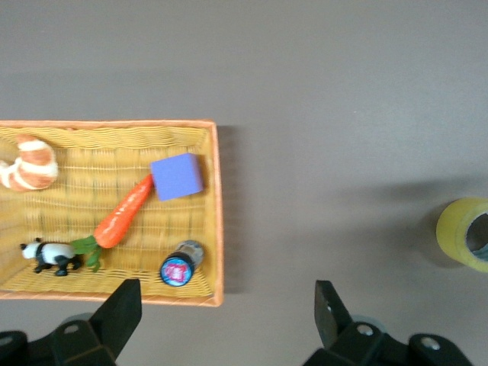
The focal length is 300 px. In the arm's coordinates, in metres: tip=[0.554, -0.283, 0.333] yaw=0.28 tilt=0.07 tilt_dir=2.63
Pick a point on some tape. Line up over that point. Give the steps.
Tape: at (461, 232)
Where the gripper would land: (251, 215)
Gap right in the picture ≈ 0.309 m
Gap up in the picture ≈ -0.021 m
Picture right, in the arm's axes = (cos(yaw), sin(yaw)) = (cos(0.28), sin(0.28)) = (0.961, 0.276)
Picture up, in the arm's axes = (-sin(yaw), cos(yaw)) = (-0.276, 0.961)
Move = gap right × picture right + gap up × picture up = 0.309 × (0.961, 0.276) + (-0.021) × (-0.276, 0.961) = (0.303, 0.065) m
New position = tip + move = (0.554, -0.283) + (0.303, 0.065) = (0.857, -0.218) m
Distance to move = √(0.303² + 0.065²) = 0.310 m
Already lined up (within 0.02 m)? 0.310 ≥ 0.02, so no
